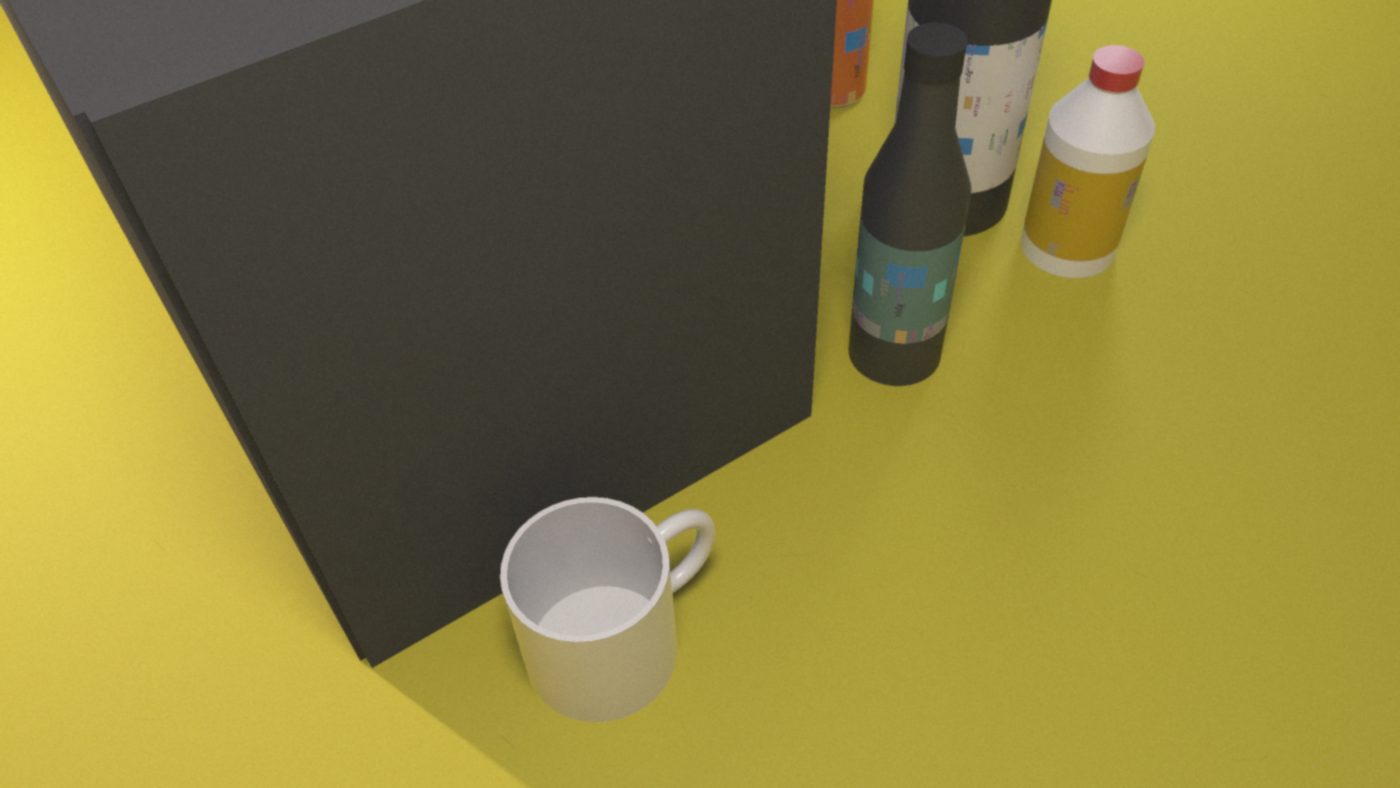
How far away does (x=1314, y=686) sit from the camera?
0.61 meters

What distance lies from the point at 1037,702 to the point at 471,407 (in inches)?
12.72

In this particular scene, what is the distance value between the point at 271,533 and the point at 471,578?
142mm

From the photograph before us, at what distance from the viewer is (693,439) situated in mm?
672

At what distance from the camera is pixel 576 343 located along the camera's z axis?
56.0cm

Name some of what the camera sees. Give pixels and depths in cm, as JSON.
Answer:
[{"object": "mug", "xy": [596, 592], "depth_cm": 65.1}]

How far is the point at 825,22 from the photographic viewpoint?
0.52 metres

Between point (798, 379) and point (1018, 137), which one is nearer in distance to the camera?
point (798, 379)

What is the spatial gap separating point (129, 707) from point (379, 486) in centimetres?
21.0

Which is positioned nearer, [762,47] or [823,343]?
[762,47]

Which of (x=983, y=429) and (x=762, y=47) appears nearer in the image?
(x=762, y=47)

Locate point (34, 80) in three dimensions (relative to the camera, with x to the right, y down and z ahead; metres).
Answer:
(-0.565, -0.266, 1.000)

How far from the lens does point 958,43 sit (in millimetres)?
588

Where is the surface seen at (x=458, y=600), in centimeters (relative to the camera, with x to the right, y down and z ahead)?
(-13.0, 11.2, 63.7)

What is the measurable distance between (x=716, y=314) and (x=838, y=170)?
0.32m

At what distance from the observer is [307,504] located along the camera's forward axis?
0.52 meters

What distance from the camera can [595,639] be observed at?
0.54 metres

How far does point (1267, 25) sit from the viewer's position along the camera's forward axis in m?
0.99
